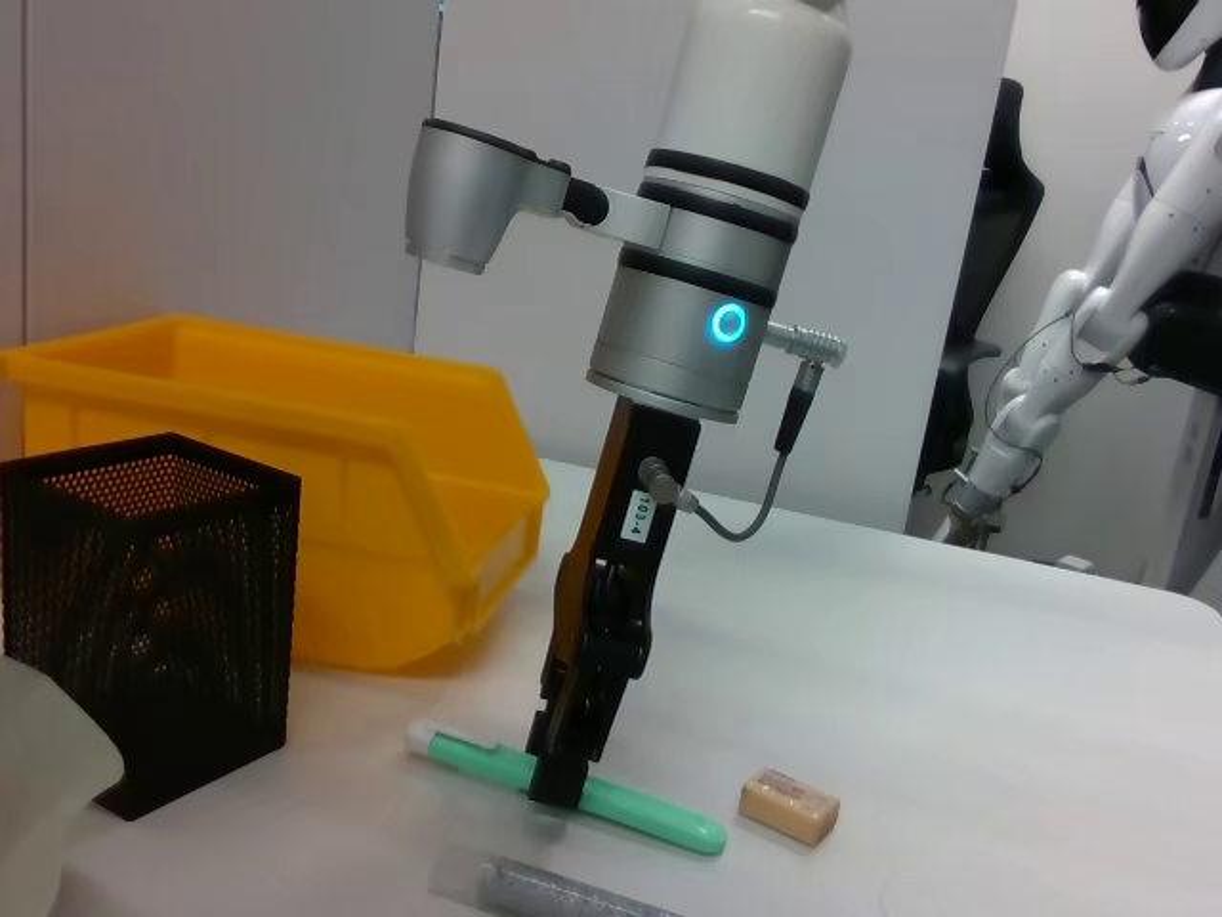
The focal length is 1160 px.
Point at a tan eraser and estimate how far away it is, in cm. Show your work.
Location: (778, 801)
Edge pixels: (744, 785), (833, 826)
Apparent size = √((833 − 744)² + (826 − 785)²) = 98 px
True size ≈ 3.5 cm
Depth = focal length × true size / apparent size = 1160 × 3.5 / 98 = 41.4 cm
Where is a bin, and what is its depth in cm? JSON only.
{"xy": [413, 459], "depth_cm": 47.4}
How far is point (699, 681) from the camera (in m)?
0.556
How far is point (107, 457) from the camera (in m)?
0.434
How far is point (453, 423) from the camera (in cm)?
60.2
